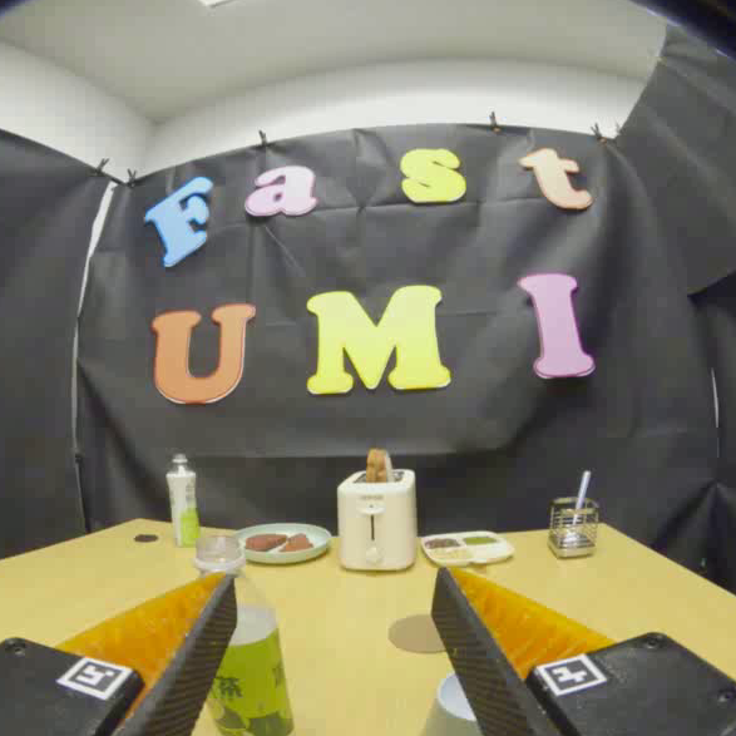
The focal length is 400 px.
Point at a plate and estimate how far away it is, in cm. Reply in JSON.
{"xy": [311, 530], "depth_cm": 81.7}
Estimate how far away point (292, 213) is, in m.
1.003
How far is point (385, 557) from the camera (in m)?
0.604
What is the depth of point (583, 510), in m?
0.573
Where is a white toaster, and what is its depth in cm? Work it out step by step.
Position in the image: (379, 543)
Edge pixels: (339, 519), (415, 519)
Size in the image = 415 - 339 = 76 px
Real size ≈ 12.2 cm
Distance = focal length · real size / size in the image = 400 · 12.2 / 76 = 64.2 cm
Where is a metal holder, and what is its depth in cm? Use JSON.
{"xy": [573, 522], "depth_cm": 58.2}
